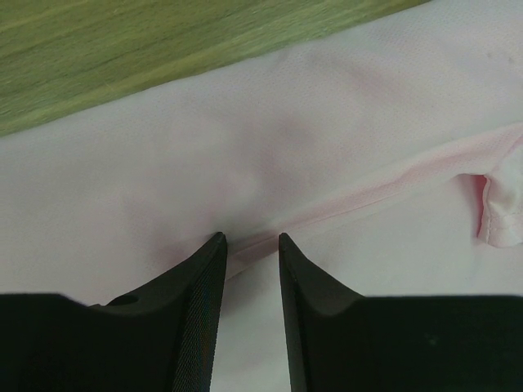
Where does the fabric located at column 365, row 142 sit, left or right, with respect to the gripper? The fabric located at column 365, row 142 is positioned to the gripper's right.
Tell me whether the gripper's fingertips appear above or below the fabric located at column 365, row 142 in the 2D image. The gripper's fingertips appear below the fabric located at column 365, row 142 in the 2D image.
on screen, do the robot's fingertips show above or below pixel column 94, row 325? The robot's fingertips appear above pixel column 94, row 325 in the photo.
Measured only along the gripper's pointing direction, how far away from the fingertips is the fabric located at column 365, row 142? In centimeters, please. The forward offset of the fabric located at column 365, row 142 from the gripper's fingertips along the tool axis is 3.8 cm.
